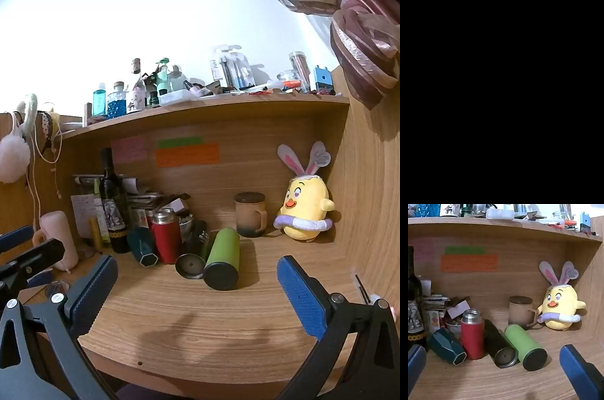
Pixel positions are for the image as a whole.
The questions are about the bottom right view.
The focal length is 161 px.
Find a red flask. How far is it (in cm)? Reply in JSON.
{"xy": [471, 334], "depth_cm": 38.7}
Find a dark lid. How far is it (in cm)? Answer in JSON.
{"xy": [521, 299], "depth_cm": 59.5}
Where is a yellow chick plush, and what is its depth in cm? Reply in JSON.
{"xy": [560, 312], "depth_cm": 54.3}
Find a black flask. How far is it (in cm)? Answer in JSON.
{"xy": [500, 346], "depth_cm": 37.4}
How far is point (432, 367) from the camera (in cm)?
36.1
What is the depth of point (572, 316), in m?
0.518
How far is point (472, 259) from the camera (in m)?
0.566
